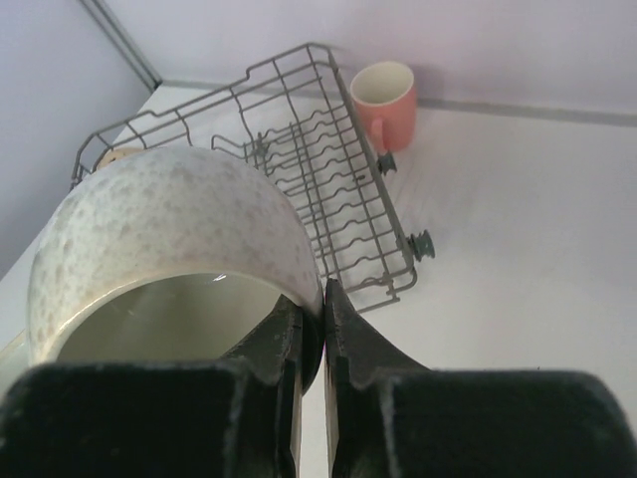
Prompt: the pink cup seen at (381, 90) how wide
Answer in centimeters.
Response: 7.6 centimetres

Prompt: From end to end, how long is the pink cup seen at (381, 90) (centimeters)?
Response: 11.7 centimetres

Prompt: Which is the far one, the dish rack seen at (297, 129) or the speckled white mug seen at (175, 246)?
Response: The dish rack

